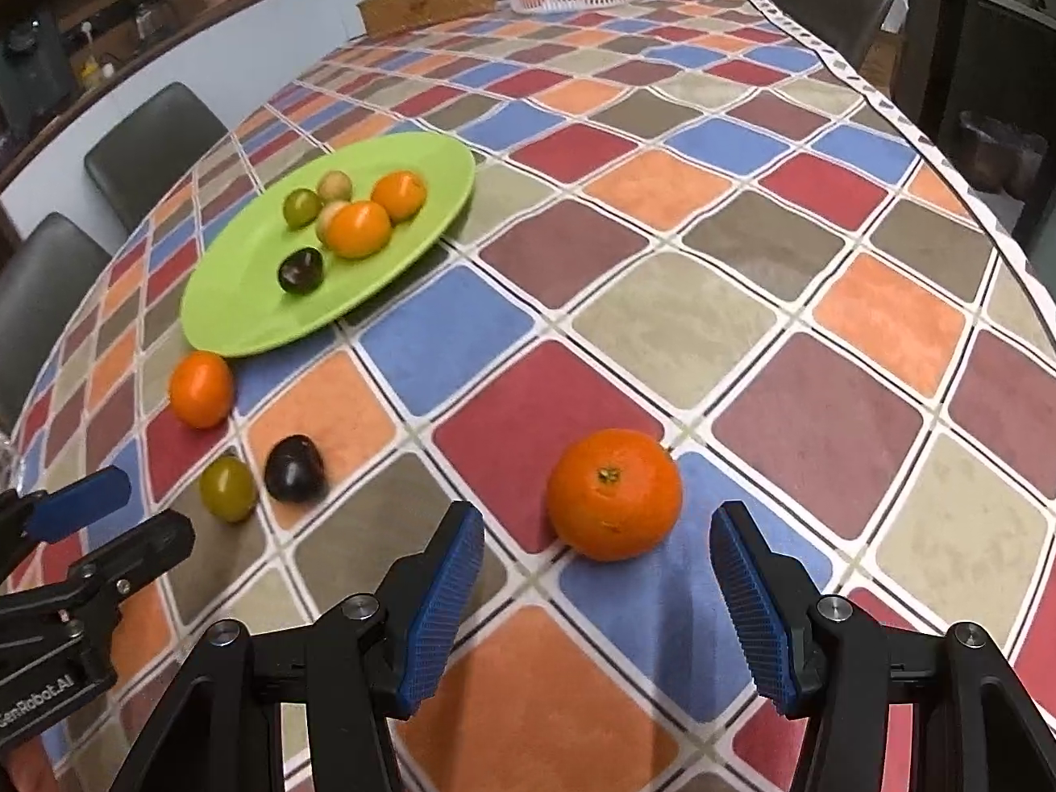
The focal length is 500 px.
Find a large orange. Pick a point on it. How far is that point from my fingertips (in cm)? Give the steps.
Where the fingertips would meet: pixel (601, 513), depth ≈ 12.9 cm
Large orange: pixel (613, 496), depth ≈ 13.6 cm
Forward = object depth - fingertip depth = 13.6 - 12.9 = 0.7 cm
Right of the fingertips ≈ 0.3 cm
Down from the fingertips ≈ -0.3 cm
Total distance = √(forward² + right² + down²) = √(0.7² + 0.3² + (-0.3)²) = 0.8 cm
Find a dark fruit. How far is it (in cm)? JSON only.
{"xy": [296, 470], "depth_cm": 16.2}
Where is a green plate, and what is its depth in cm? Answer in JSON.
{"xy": [237, 310], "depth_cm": 24.7}
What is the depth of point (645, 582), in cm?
14.9
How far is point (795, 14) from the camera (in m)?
0.543
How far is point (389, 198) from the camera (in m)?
0.258
